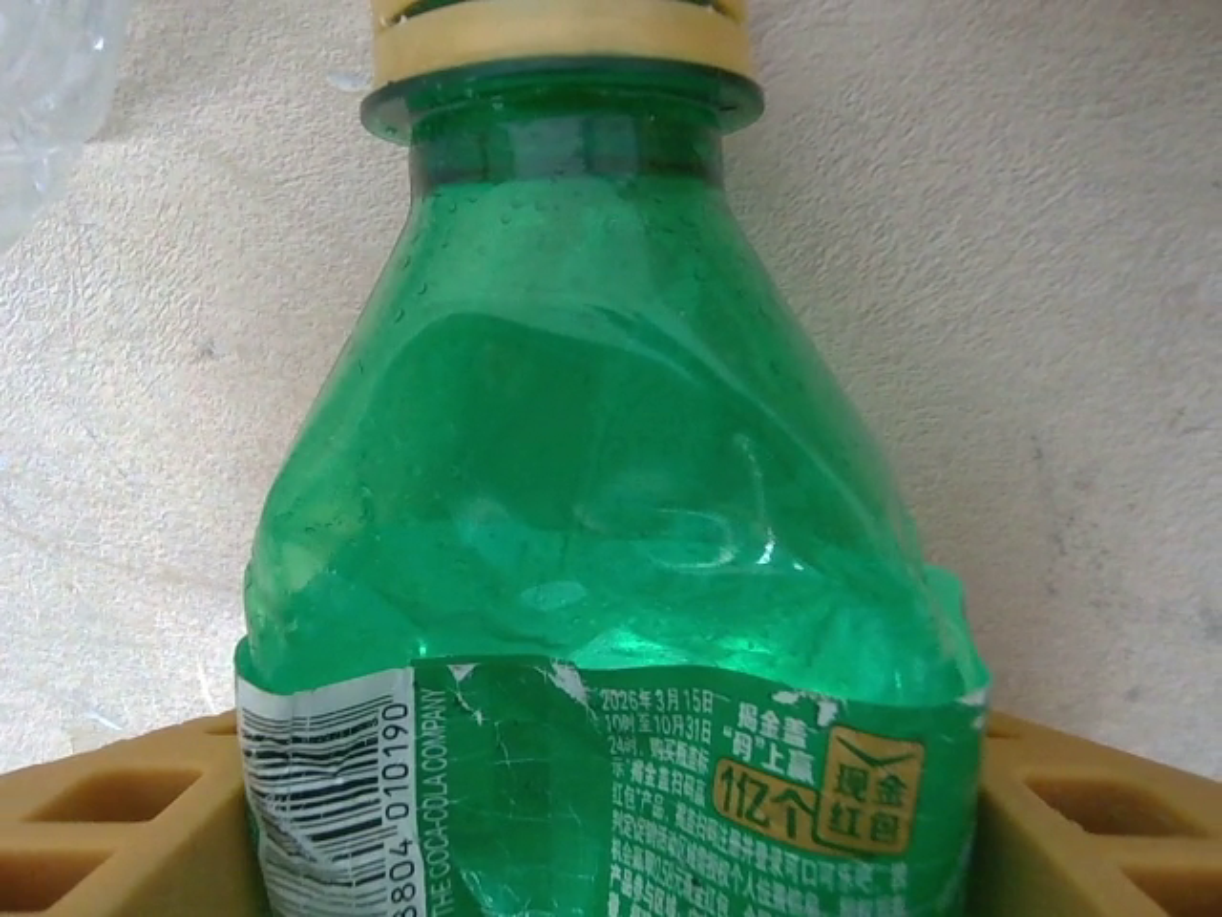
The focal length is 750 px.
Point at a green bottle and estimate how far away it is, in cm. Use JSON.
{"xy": [604, 644], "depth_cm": 5.9}
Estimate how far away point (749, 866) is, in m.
0.06
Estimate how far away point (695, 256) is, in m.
0.07
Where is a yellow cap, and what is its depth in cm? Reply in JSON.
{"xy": [430, 39], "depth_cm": 6.1}
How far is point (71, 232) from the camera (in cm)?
9.3
